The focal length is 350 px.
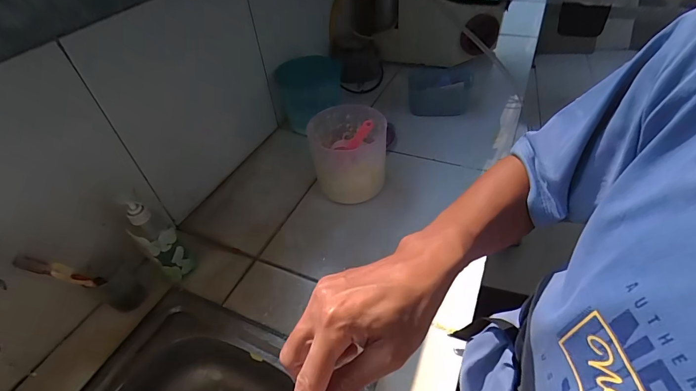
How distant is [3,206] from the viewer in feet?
1.952

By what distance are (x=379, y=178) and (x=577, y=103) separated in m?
0.463

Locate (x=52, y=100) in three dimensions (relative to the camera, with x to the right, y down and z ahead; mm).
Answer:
(-455, -146, 543)

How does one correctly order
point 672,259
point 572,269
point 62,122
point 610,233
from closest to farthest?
point 672,259, point 610,233, point 572,269, point 62,122

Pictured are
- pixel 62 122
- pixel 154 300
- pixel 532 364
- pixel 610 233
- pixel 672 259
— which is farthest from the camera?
pixel 154 300

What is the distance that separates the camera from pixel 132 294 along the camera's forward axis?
62.1cm

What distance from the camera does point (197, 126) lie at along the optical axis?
39.94 inches

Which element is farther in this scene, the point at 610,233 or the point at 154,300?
the point at 154,300

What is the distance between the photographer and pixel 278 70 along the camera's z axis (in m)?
0.790

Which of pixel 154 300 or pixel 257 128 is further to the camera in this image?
pixel 257 128

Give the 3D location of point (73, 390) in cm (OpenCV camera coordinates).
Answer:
(-43.1, 30.7, 55.3)

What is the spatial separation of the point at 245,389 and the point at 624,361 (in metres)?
0.575

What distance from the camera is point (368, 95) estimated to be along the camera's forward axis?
1056mm

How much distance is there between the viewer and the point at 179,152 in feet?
3.601

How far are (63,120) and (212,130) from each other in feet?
1.520

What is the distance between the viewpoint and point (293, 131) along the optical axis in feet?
3.277

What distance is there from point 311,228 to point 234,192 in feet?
0.729

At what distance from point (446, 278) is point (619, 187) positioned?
134mm

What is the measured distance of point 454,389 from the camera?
49.8cm

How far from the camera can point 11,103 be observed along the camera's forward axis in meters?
0.531

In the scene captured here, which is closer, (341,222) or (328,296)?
(328,296)

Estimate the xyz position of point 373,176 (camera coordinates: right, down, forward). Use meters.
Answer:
(0.053, -0.039, 0.746)
